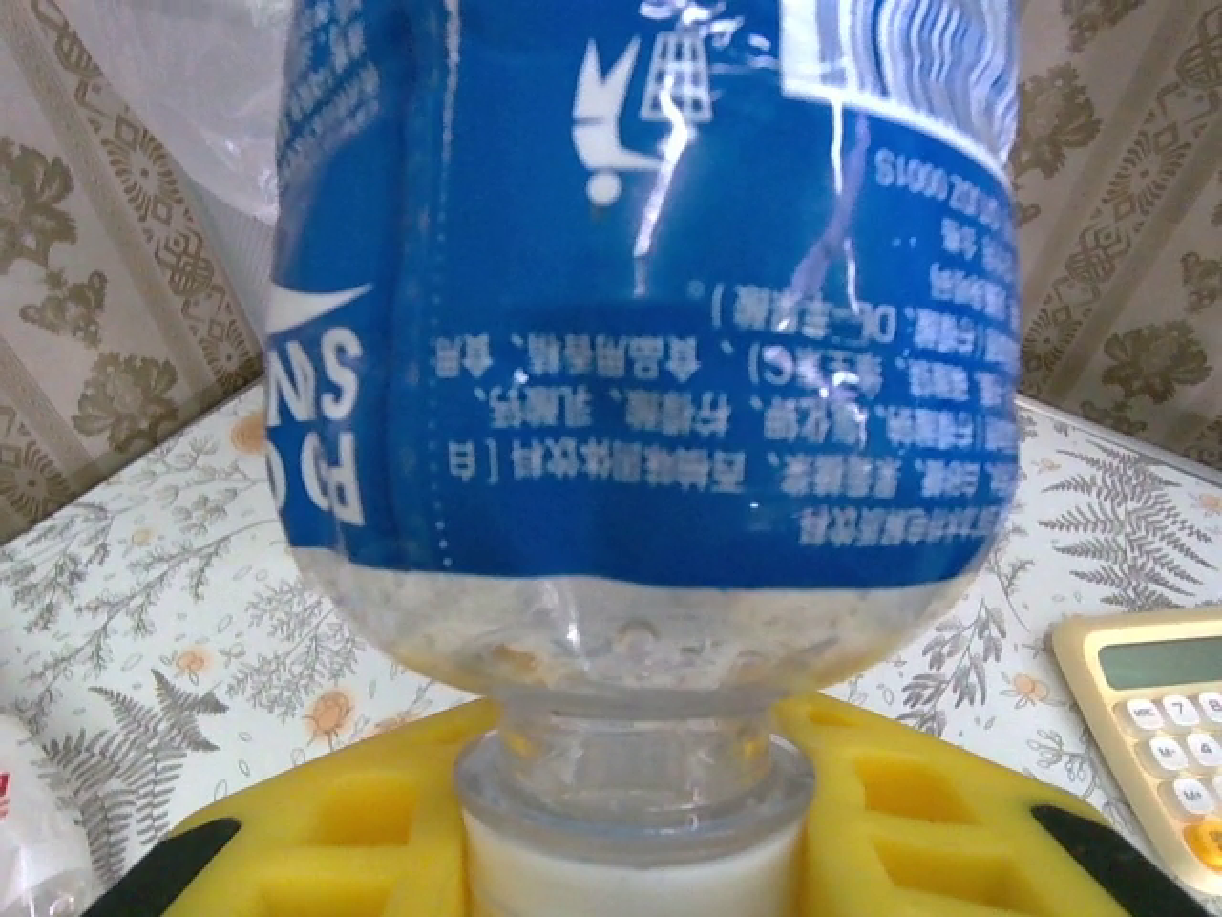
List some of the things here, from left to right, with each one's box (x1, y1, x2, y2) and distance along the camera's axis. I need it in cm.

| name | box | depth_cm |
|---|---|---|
| clear plastic bag | [59, 0, 292, 224] | 24.2 |
| gold calculator | [1052, 606, 1222, 894] | 36.4 |

